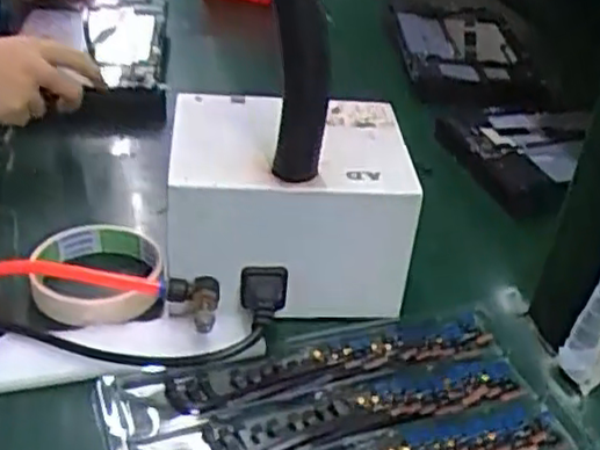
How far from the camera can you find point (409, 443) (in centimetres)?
44.9

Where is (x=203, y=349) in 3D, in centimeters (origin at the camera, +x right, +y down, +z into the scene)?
(-5.7, 7.5, 47.7)

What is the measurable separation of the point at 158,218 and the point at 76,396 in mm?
219

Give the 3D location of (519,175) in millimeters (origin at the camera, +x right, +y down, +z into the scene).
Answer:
(198, -45, 708)

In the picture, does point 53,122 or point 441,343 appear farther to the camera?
point 53,122

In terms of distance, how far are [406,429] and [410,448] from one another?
14 millimetres

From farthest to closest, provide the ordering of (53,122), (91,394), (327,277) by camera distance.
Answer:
(53,122) > (327,277) > (91,394)

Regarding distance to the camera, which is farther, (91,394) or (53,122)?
(53,122)

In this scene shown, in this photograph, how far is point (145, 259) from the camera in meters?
0.57

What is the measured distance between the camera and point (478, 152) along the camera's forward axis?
0.73 meters

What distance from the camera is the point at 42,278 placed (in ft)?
1.69

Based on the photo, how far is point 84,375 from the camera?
46.9 cm

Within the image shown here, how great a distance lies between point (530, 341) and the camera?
21.03 inches

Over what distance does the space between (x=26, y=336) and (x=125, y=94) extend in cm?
32.3

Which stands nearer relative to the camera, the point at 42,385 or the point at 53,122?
the point at 42,385

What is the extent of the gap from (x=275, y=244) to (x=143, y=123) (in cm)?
30.0

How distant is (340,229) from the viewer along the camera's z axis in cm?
48.6

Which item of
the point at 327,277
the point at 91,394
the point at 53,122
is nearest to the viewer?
the point at 91,394

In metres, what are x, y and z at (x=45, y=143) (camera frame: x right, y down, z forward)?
(-0.228, -0.073, 0.722)

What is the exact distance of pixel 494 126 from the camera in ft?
2.59

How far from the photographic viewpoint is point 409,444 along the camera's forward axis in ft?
1.47

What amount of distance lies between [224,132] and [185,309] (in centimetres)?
12.8

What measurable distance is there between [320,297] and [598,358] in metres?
0.18
